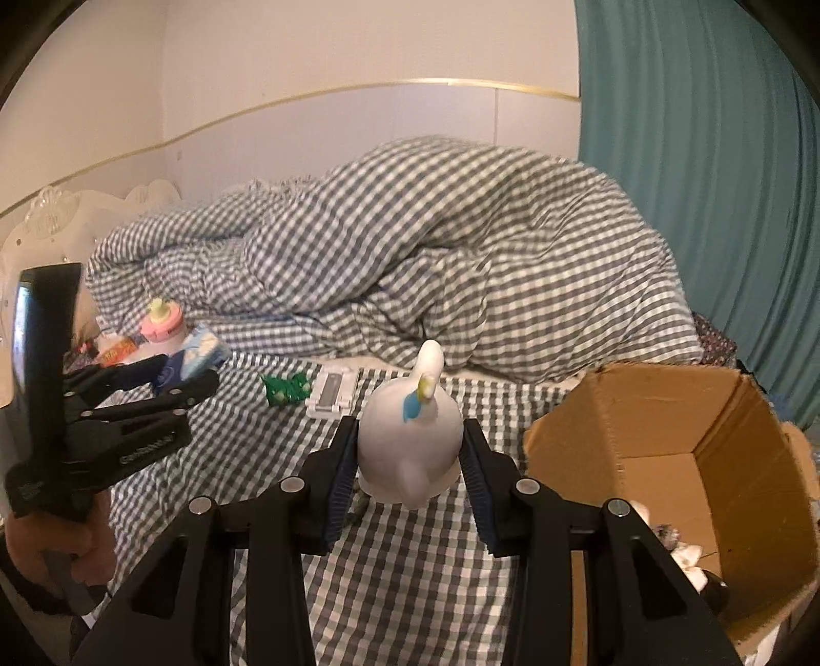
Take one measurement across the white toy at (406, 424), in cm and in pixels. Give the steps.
True size ≈ 3.5 cm
Opposite edges: (359, 424), (462, 424)
Apparent size = 462 - 359 = 103 px
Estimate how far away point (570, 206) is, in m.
0.415
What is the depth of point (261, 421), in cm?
40.4
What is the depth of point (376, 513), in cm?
30.2
